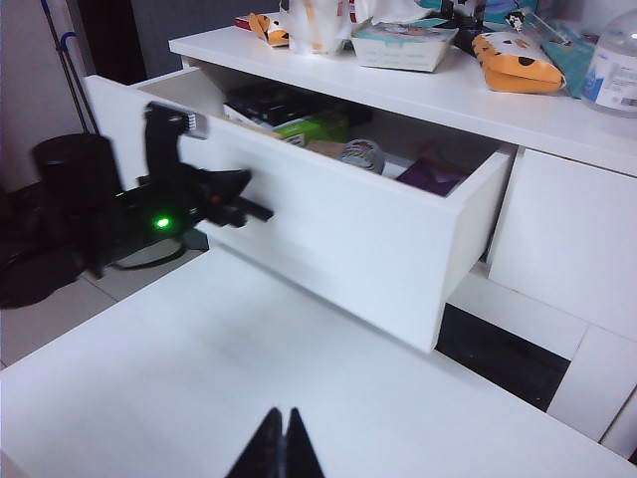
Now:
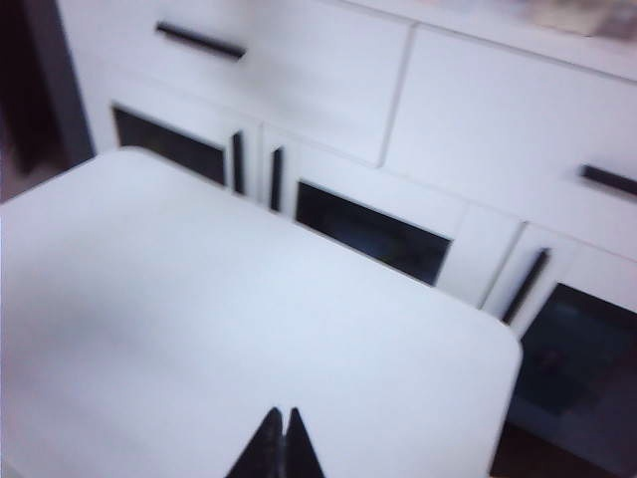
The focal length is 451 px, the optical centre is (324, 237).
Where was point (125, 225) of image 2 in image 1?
[231, 323]
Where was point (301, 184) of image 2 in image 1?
hidden
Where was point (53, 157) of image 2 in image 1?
hidden
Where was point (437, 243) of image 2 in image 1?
[551, 361]
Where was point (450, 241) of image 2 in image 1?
[568, 362]
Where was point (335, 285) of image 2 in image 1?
[436, 403]
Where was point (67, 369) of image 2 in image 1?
out of view
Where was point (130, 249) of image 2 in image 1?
[234, 349]
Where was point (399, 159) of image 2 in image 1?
[507, 273]
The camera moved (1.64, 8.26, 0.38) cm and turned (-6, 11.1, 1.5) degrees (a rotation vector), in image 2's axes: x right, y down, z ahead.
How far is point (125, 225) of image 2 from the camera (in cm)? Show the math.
Match in image 1: (231, 323)
Lens distortion: small
With the camera's turn undone = (231, 323) rotated by (6, -11.1, -1.5) degrees = (139, 282)
Shift in y = 282 - 225 = 57 px
Pixels from centre = 282 - 237 = 45 px
Depth = (focal length * move down - pixels from centre * move ahead) / shift = (451 * 8.26 - 45 * 0.38) / 57 = (3725.26 - 17.1) / 57 = 3708.16 / 57 = 65.1 cm
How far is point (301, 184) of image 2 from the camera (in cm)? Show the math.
Match in image 1: hidden, so can't triangulate
Estimated depth ≈ 72.1 cm
